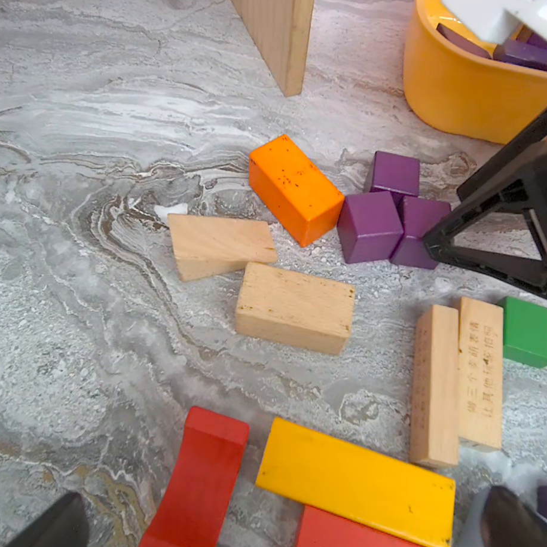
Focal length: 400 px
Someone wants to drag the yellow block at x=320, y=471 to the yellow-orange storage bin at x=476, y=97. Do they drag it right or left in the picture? right
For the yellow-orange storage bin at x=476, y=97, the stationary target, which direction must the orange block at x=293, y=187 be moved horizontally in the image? right
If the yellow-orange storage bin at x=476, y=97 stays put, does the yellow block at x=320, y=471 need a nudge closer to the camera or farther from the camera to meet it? farther
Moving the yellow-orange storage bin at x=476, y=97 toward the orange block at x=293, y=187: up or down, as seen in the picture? down
